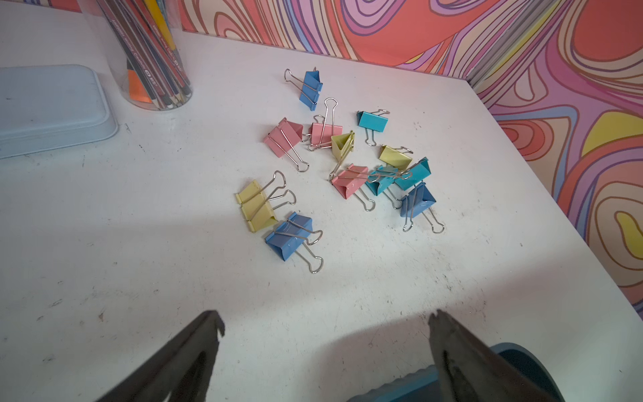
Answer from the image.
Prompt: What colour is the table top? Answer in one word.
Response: White

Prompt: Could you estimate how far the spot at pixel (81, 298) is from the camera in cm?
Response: 19.2

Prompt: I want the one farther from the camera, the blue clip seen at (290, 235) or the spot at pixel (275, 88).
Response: spot at pixel (275, 88)

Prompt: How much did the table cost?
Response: Can't tell from the photo.

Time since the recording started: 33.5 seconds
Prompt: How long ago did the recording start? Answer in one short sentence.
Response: The recording started 33.5 seconds ago.

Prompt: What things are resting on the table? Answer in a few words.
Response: Binder clips, pencils in a clear cup, a case, a teal container

